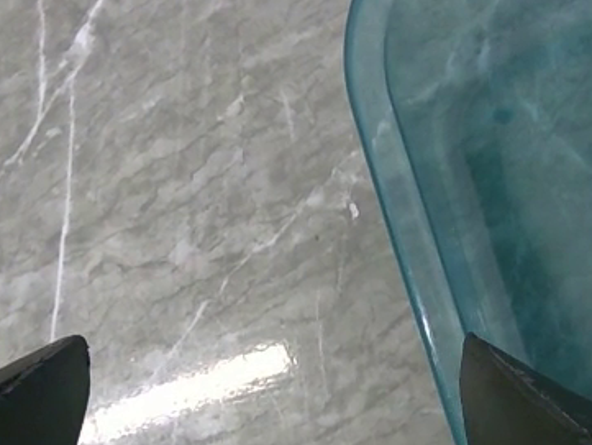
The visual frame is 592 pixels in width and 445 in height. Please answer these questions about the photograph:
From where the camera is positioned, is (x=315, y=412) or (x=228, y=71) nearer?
(x=315, y=412)

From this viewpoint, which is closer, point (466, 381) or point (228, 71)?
point (466, 381)

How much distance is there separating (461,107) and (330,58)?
69 mm

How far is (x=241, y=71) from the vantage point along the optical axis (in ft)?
1.101

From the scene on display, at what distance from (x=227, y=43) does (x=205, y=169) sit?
2.69 inches

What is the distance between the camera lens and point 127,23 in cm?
36.1

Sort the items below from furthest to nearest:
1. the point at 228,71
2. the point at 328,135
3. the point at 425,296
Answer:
the point at 228,71 > the point at 328,135 > the point at 425,296

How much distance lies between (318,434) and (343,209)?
104 millimetres

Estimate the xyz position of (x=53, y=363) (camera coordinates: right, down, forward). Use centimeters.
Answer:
(-4.8, 2.8, 12.6)

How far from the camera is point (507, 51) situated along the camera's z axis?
0.303 m

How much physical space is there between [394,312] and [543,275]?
6.6 centimetres

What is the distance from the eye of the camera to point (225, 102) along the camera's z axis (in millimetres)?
334

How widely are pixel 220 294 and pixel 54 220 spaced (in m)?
0.104

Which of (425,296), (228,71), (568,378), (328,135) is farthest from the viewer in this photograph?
(228,71)

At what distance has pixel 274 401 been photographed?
0.290 metres

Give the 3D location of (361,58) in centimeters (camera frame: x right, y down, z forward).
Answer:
(2.3, -5.7, 22.9)

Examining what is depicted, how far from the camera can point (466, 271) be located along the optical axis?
0.927 ft

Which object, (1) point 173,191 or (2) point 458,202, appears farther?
(1) point 173,191

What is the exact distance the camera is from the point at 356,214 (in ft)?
0.990

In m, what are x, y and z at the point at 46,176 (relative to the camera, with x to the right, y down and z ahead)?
(-0.135, -0.025, 0.351)

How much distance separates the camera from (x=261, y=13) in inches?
13.42

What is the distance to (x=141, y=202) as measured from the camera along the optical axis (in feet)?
1.090

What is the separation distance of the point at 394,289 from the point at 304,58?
0.410 ft
